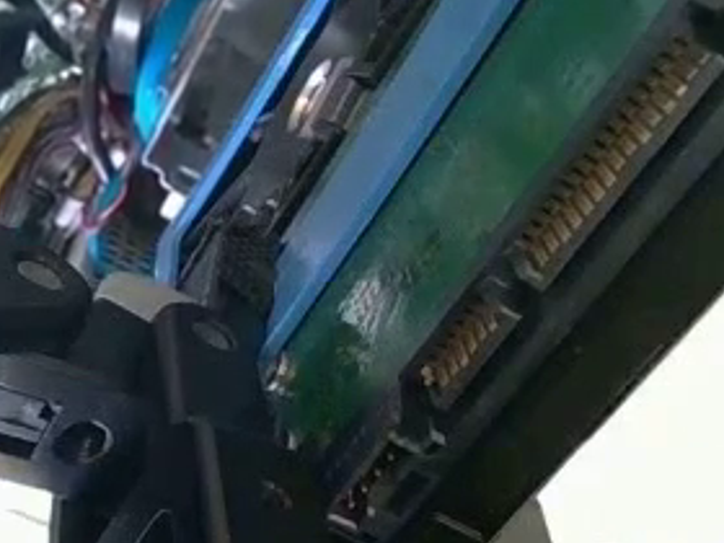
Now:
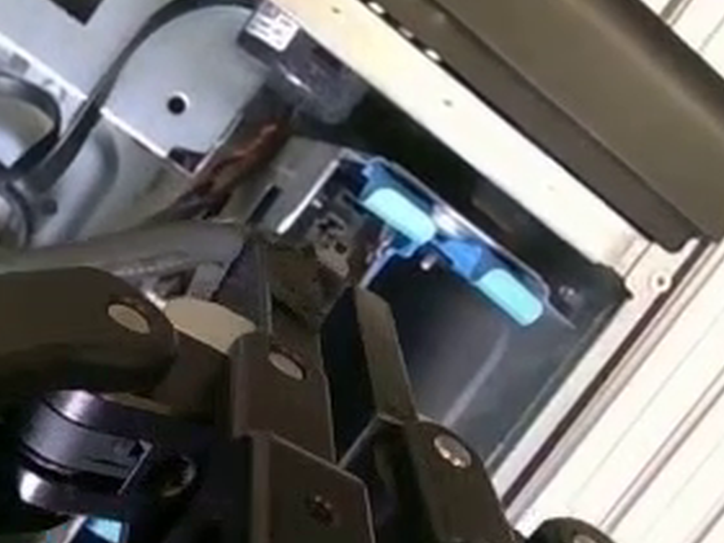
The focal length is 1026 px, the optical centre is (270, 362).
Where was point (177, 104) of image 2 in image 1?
out of view
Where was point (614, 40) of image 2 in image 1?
out of view
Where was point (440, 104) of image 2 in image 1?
out of view
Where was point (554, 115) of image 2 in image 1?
out of view
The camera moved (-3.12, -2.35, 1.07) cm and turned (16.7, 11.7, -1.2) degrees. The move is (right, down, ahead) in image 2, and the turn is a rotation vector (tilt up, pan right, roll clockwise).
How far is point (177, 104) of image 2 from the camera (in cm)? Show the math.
Same point in image 1: out of view, so can't triangulate
Depth by eye ≈ 25.9 cm
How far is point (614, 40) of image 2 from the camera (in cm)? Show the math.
Same point in image 1: out of view, so can't triangulate
Depth by eye ≈ 20.1 cm
